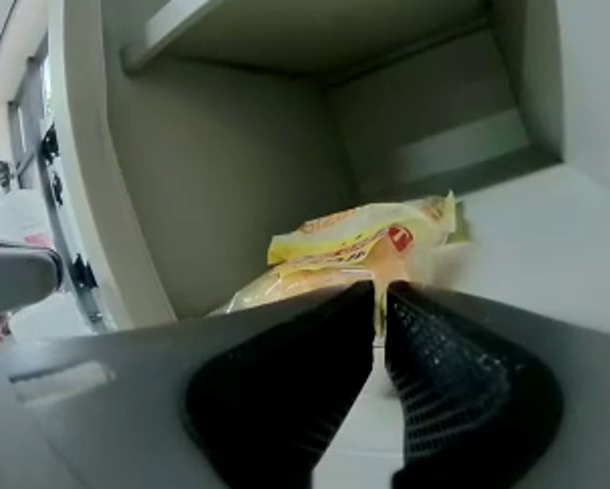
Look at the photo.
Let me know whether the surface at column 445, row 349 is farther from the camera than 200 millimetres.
No
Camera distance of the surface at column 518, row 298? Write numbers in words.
One hundred twelve millimetres
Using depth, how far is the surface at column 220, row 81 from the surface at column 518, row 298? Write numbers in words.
Two hundred ninety-eight millimetres
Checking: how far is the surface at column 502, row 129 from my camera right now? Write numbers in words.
Three hundred fifty-six millimetres
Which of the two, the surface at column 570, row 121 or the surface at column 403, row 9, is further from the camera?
The surface at column 403, row 9
